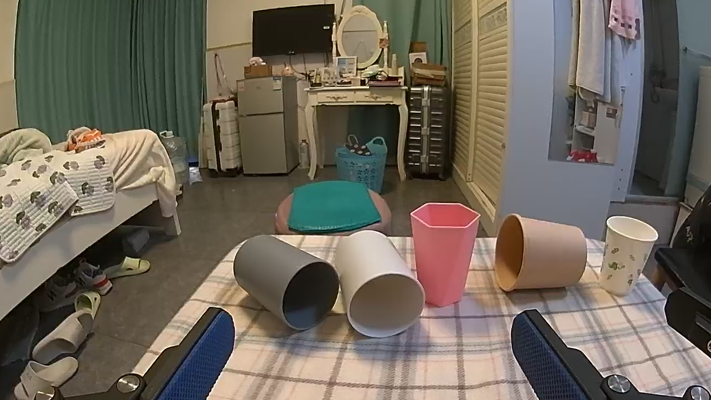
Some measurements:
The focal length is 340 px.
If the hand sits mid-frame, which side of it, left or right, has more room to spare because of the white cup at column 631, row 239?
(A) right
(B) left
B
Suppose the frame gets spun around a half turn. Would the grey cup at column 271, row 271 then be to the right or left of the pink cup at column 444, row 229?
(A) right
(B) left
A
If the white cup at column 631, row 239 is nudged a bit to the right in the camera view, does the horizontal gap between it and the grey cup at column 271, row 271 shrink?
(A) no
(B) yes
A
